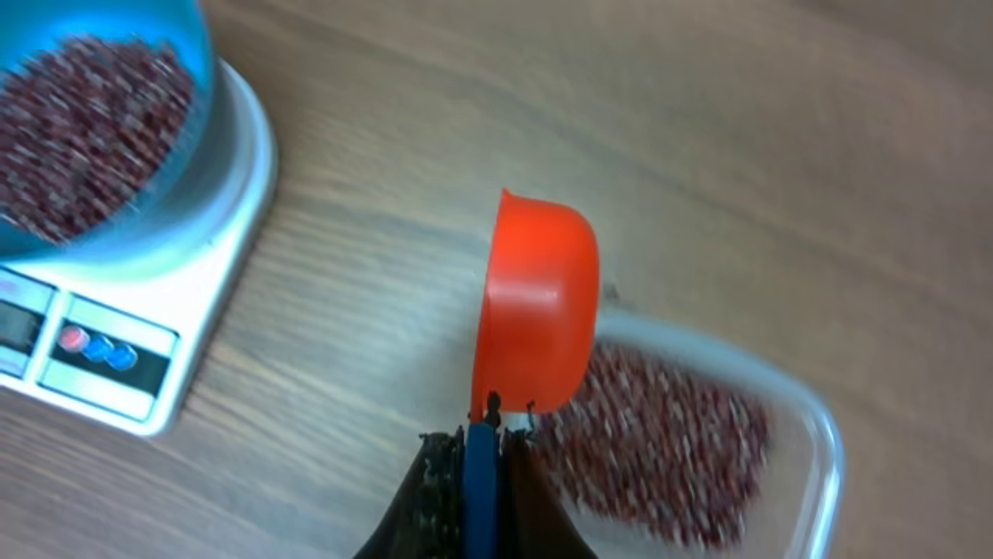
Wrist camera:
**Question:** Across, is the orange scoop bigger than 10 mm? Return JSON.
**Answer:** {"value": true}

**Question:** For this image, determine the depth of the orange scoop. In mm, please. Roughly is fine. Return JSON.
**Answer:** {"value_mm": 121}

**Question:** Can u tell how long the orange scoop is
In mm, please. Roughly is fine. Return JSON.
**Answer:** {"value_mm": 54}

